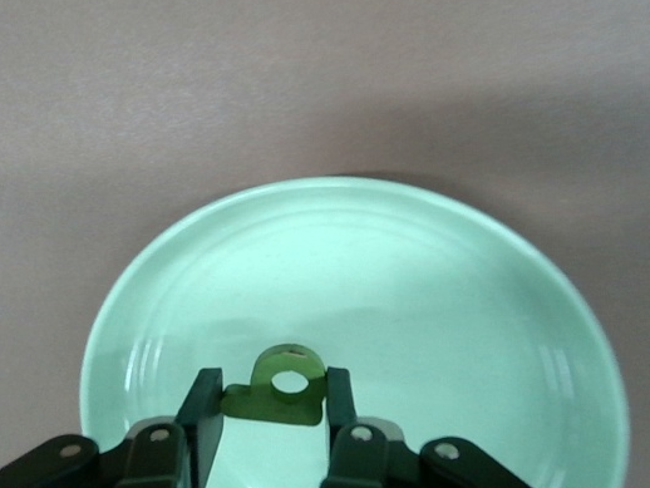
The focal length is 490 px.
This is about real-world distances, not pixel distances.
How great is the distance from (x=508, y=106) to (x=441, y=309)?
3.09 inches

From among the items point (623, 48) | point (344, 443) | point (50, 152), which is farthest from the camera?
point (50, 152)

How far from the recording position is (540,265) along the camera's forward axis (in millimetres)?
158

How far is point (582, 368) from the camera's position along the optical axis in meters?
0.17

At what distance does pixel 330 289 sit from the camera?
0.624 ft

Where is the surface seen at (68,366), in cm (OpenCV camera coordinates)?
(-11.6, 5.5, 21.4)

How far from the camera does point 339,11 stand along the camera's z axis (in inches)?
6.71

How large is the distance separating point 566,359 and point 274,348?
0.10 meters

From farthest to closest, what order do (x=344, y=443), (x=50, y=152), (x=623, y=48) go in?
(x=50, y=152) > (x=623, y=48) > (x=344, y=443)

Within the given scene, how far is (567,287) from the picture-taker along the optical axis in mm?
159

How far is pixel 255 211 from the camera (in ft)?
0.57

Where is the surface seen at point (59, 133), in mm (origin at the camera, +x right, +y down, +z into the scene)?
(-106, -44, 188)

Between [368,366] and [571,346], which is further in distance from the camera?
[368,366]

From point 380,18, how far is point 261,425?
0.17 m

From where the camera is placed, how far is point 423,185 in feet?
0.60

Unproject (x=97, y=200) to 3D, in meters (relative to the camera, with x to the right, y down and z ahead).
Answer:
(-0.093, -0.018, 0.194)

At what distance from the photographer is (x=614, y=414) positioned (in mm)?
170

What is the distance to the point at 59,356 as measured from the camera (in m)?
0.21

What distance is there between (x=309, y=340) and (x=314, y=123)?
0.280ft

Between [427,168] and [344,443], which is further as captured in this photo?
[427,168]

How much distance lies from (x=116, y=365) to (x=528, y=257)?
0.16 metres

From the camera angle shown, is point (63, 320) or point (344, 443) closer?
point (344, 443)

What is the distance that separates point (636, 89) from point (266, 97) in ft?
0.43
